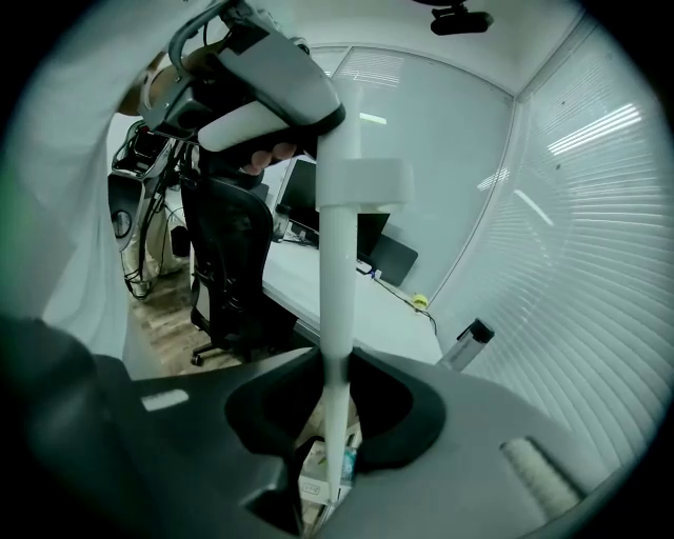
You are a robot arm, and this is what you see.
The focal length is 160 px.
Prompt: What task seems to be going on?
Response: A hand-held gripper seems to be handling a white rod-like object in an office.

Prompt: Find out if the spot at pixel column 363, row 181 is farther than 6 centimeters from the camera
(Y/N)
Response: Y

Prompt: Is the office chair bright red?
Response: No, it is black

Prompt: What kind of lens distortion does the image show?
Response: Strong fisheye distortion

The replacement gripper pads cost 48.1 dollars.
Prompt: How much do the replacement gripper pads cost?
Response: 48.1 dollars

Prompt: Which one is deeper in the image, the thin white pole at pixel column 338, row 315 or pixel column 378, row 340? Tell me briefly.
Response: Pixel column 378, row 340 is deeper.

